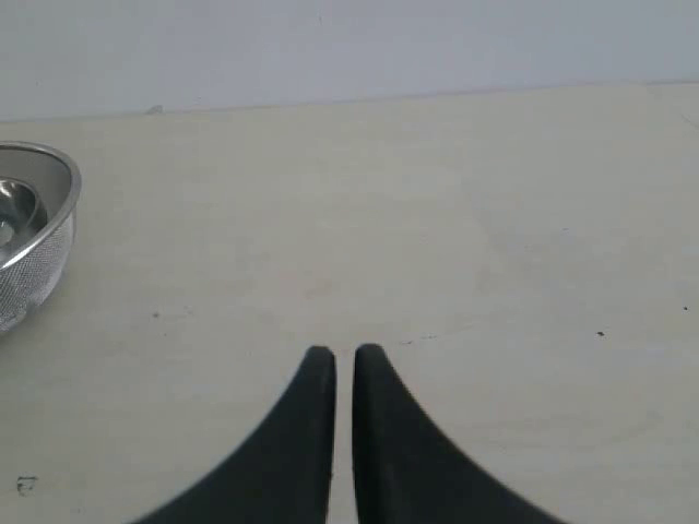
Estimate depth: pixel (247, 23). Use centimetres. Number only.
61
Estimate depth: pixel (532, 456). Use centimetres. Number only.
29
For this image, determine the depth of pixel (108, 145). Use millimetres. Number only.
615
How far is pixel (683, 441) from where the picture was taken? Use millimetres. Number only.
290
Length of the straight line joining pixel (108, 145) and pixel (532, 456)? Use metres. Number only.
0.54
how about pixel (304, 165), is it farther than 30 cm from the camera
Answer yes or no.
yes
